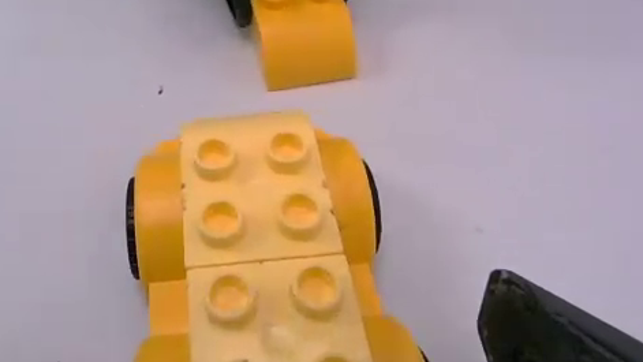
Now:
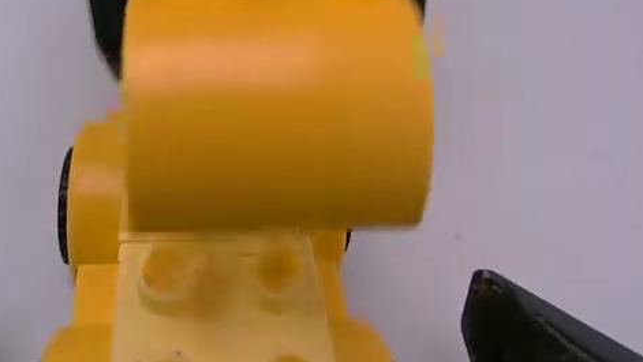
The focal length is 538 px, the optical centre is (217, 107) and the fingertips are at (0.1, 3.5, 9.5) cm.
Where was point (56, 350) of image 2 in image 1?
[143, 357]
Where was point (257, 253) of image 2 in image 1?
[300, 273]
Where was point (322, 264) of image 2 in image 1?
[355, 270]
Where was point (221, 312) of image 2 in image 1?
[276, 324]
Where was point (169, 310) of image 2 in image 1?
[234, 325]
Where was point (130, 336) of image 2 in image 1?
[205, 348]
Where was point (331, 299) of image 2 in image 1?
[365, 302]
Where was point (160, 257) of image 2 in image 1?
[222, 281]
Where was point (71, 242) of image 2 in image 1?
[141, 264]
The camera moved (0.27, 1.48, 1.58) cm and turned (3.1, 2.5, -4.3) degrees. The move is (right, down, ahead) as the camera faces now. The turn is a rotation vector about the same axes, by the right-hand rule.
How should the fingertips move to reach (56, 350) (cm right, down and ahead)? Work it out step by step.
Match in image 1: (143, 357)
Lens distortion: small
Without the rotation = (143, 357) rotated by (-3.1, -2.5, 4.3) degrees = (96, 388)
Shift in x = 96 - 56 = 40 px
Pixels from centre = 96 - 217 = -121 px
Depth = (focal length * move right - pixels from centre * move ahead) / shift = (538 * 0.27 - (-121) * 1.58) / 40 = (145.26 - (-191.18)) / 40 = 336.44 / 40 = 8.4 cm
Right of the camera = (x - centre x) * depth / focal length = (56 - 217) * 8.4 / 538 = -2.5 cm
Down from the camera = (y - centre y) * depth / focal length = (350 - 107) * 8.4 / 538 = 3.8 cm
From the fingertips = (right, down, depth) - fingertips = (-2.5, 3.8, 8.4) - (0.1, 3.5, 9.5) = (-2.6, 0.3, -1.1) cm
Between the fingers? maybe
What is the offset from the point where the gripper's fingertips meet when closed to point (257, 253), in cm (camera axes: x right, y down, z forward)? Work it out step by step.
Match in image 1: (300, 273)
Lens distortion: small
Without the rotation = (300, 273) rotated by (-3.1, -2.5, 4.3) degrees = (264, 309)
Shift in y = 309 - 253 = 56 px
Pixels from centre = 309 - 107 = 202 px
Depth = (focal length * move down - pixels from centre * move ahead) / shift = (538 * 1.48 - 202 * 1.58) / 56 = (796.24 - 319.16) / 56 = 477.08 / 56 = 8.5 cm
Right of the camera = (x - centre x) * depth / focal length = (257 - 217) * 8.5 / 538 = 0.6 cm
Down from the camera = (y - centre y) * depth / focal length = (253 - 107) * 8.5 / 538 = 2.3 cm
From the fingertips = (right, down, depth) - fingertips = (0.6, 2.3, 8.5) - (0.1, 3.5, 9.5) = (0.5, -1.2, -1.0) cm
Between the fingers? maybe
